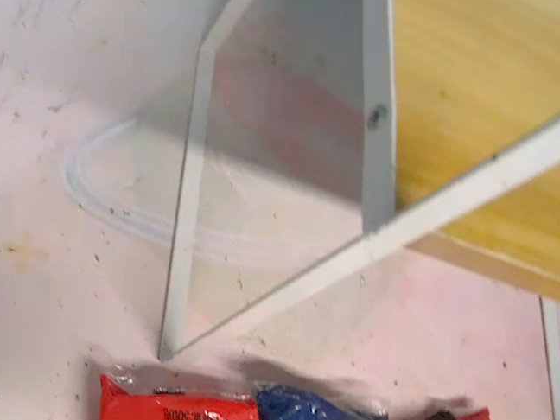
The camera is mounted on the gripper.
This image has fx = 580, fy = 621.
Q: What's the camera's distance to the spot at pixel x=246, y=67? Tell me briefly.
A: 42.3 centimetres.
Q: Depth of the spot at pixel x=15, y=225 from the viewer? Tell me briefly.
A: It's 28.5 centimetres away.
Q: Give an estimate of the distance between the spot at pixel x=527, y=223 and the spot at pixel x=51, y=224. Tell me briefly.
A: It comes to 21.3 centimetres.
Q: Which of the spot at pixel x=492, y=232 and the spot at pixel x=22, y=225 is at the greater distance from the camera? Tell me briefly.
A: The spot at pixel x=22, y=225.
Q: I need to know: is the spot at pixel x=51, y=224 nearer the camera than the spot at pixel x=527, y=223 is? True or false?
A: false
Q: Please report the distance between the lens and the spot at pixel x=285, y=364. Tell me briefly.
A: About 34.2 centimetres from the camera.
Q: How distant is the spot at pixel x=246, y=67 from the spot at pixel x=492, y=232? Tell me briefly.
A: They're about 25.4 centimetres apart.
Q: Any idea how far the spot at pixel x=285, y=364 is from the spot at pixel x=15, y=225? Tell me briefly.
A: Roughly 17.0 centimetres.
